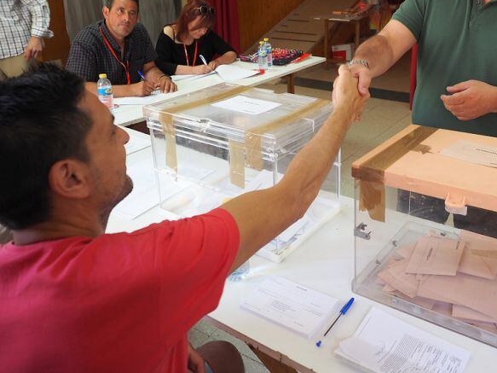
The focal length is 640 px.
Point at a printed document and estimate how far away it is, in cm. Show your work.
Position in the image: (291, 305)
Opposite edges: (250, 295), (336, 315)
Size in pixels = sqrt((336 - 250)**2 + (315 - 295)**2) = 88 px
Physical size ~ 18.4 cm
Distance from the camera = focal length * physical size / size in pixels = 640 * 18.4 / 88 = 133.8 cm
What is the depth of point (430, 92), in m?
1.775
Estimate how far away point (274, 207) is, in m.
1.136
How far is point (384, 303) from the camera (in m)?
1.337
